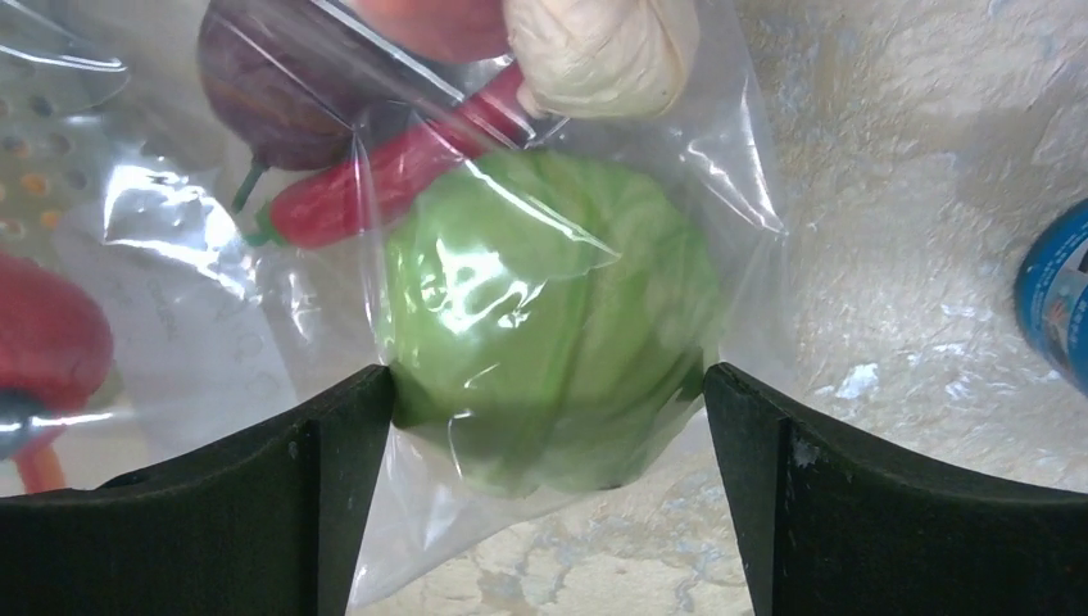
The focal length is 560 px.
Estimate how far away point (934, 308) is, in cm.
17.4
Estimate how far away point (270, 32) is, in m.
0.162
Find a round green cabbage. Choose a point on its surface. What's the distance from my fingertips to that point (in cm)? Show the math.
Where the fingertips would meet: pixel (548, 374), depth ~ 15.0 cm
Round green cabbage: pixel (549, 333), depth ~ 13.1 cm
Forward = object depth - fingertip depth = 13.1 - 15.0 = -1.9 cm
Right of the fingertips ~ 0.0 cm
Down from the fingertips ~ -1.2 cm
Straight-line distance = sqrt(forward**2 + right**2 + down**2) = sqrt((-1.9)**2 + 0.0**2 + (-1.2)**2) = 2.2 cm
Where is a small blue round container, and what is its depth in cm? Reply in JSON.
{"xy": [1052, 279], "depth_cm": 14.6}
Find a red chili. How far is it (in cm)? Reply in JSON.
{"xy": [353, 198], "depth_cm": 19.4}
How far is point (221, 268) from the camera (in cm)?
25.5
